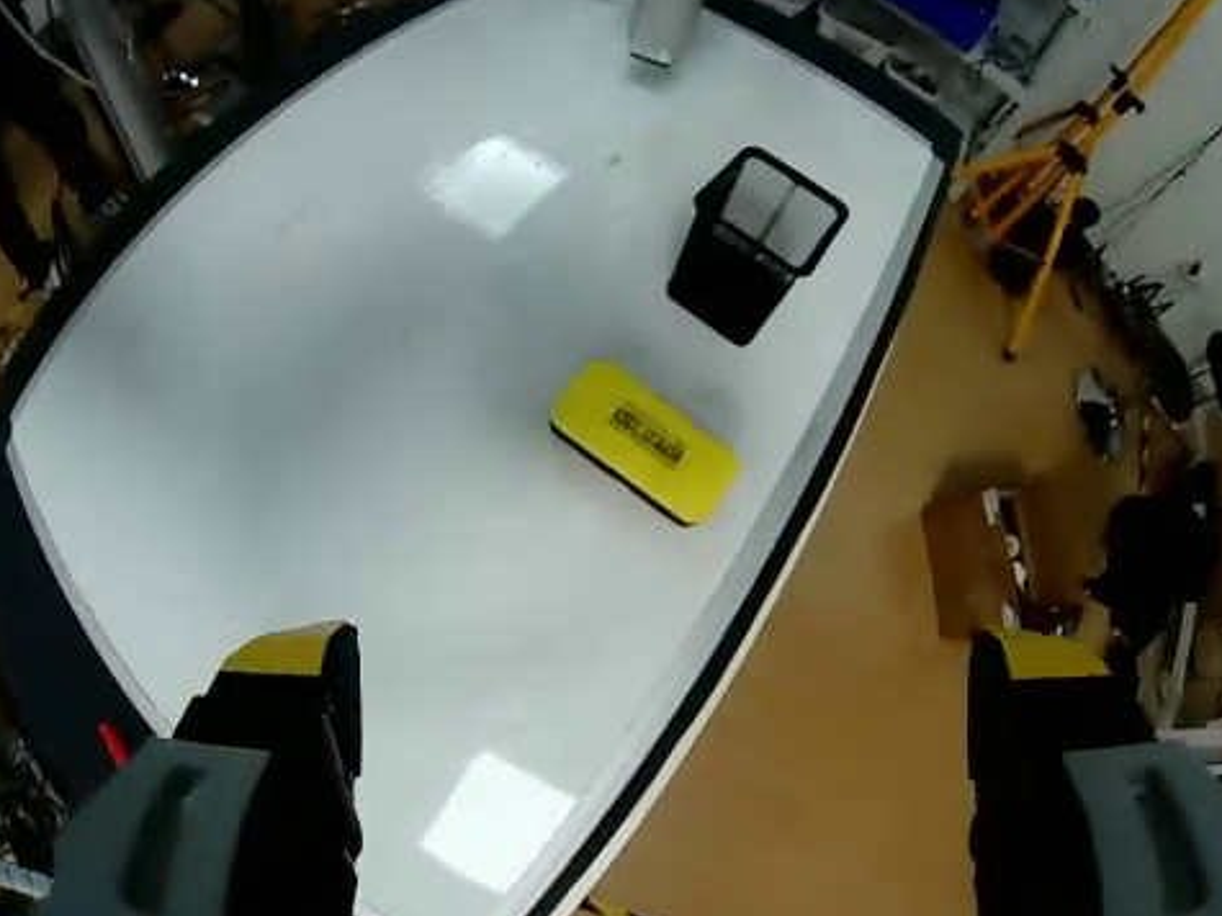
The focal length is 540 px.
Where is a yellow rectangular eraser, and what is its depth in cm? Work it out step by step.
Position in the image: (626, 428)
Edges: (568, 385), (721, 499)
Span in pixels = sqrt((721 - 568)^2 + (499 - 385)^2) = 191 px
Real span ≈ 11.1 cm
Distance = focal length * real span / span in pixels = 540 * 11.1 / 191 = 31.4 cm
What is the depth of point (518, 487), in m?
0.31
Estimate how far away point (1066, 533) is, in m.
1.06
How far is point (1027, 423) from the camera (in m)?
1.46
